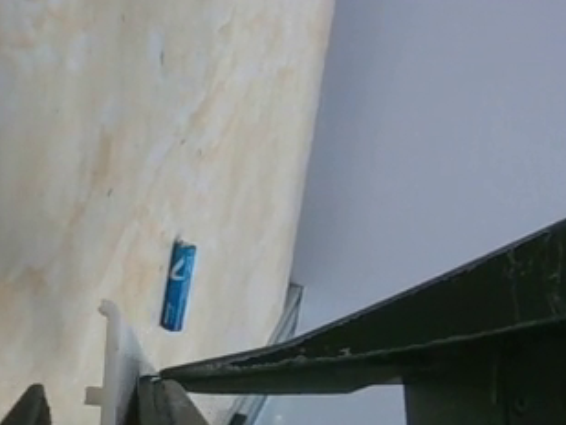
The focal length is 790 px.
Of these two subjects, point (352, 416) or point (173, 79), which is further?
point (352, 416)

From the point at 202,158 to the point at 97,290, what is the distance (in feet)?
0.39

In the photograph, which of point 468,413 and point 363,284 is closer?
point 468,413

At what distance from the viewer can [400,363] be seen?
0.21m

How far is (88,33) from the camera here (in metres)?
0.24

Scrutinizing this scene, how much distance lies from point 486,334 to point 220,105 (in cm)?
24.1

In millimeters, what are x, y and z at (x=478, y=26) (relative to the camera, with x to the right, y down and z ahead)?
(151, -147, 704)

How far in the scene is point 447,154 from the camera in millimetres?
741

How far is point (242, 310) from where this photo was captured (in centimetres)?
57.4

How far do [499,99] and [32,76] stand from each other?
0.56 metres

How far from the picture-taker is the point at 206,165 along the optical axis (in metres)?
0.40

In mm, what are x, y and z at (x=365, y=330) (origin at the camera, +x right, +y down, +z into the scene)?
(20, 30, 205)

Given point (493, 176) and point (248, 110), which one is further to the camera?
point (493, 176)

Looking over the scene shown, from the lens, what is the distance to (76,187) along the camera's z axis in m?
0.26

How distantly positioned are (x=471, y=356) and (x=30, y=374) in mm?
136

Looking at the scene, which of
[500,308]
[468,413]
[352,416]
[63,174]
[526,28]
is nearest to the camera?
[500,308]

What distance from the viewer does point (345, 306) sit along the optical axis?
2.681ft

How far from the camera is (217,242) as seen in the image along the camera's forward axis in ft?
1.50

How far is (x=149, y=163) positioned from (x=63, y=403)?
0.10 meters

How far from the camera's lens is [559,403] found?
0.19m

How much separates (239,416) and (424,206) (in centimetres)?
25.8

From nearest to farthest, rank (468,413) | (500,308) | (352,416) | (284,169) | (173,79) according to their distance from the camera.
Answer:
(500,308) → (468,413) → (173,79) → (284,169) → (352,416)

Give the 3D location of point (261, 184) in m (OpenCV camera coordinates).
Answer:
(-0.017, -0.018, 0.537)
